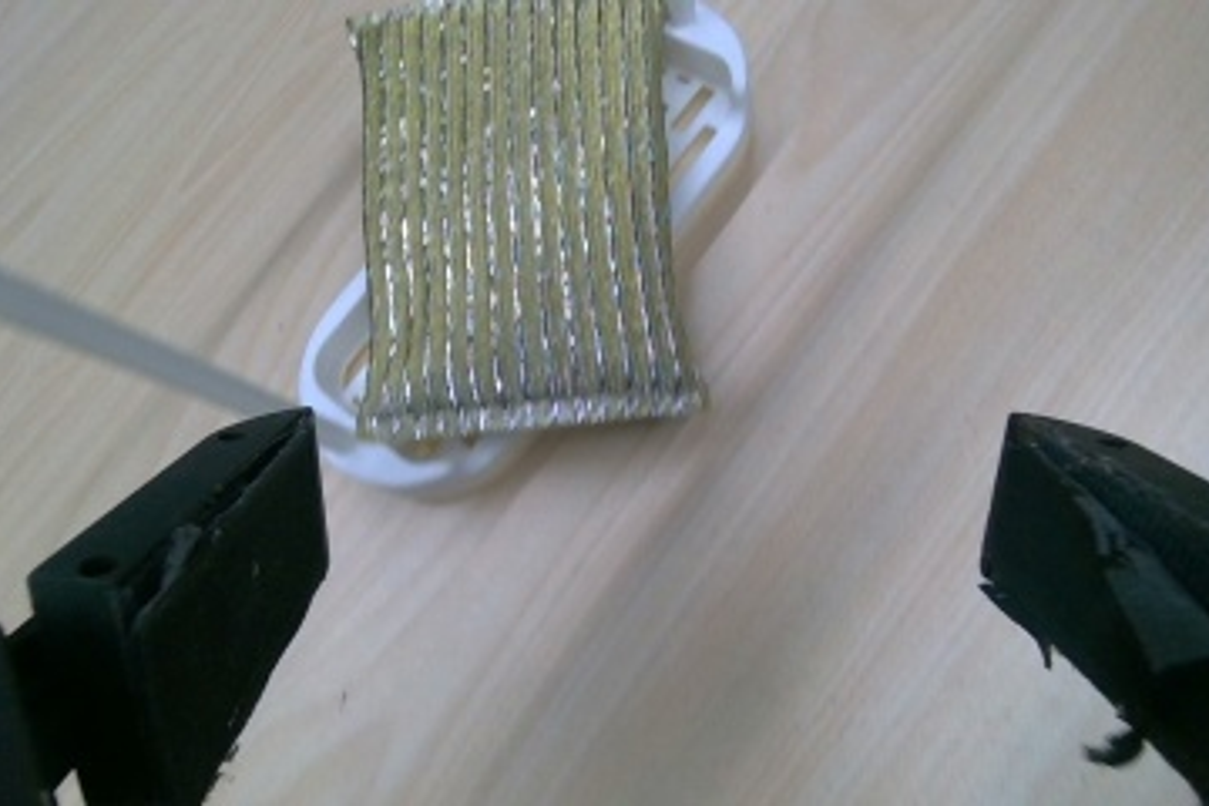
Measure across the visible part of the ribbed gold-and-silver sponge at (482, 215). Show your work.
Actual size ~ 8.0 cm
Opposite edges: (368, 227), (666, 198)
Size in pixels = sqrt((666 - 368)**2 + (227 - 198)**2) = 299 px
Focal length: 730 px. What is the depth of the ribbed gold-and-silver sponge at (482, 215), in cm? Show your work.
Depth = focal length * actual size / size in pixels = 730 * 8.0 / 299 = 19.5 cm
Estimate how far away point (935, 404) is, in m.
0.191
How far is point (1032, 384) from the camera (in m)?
0.187
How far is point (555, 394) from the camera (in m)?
0.180
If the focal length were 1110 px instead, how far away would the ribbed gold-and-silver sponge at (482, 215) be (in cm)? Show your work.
Depth = focal length * actual size / size in pixels = 1110 * 8.0 / 299 = 29.7 cm
